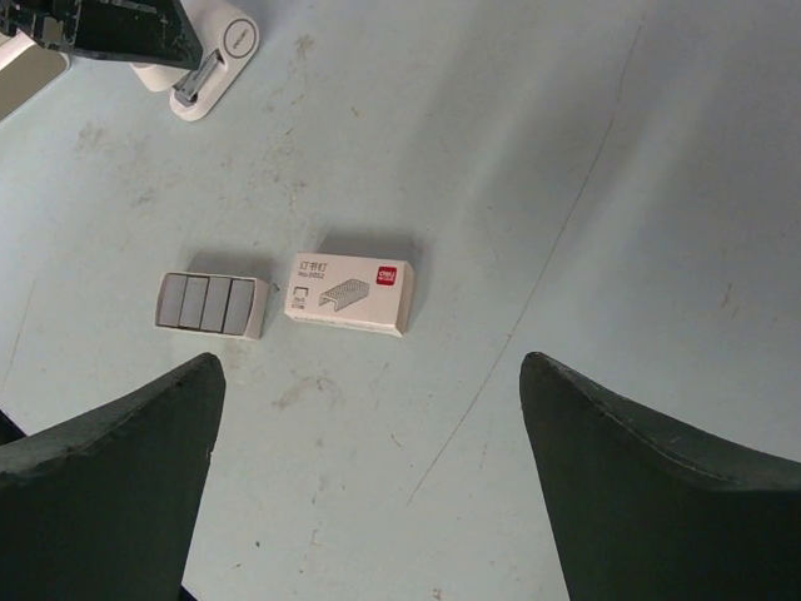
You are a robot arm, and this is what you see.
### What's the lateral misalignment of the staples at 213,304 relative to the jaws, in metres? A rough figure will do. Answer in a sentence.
Laterally, the staples at 213,304 lies away from the gripper tips by 0.08 m to the left.

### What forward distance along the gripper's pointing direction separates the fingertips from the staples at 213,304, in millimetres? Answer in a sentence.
Measured along the approach axis, the fingertips are short of the staples at 213,304 by 86 mm.

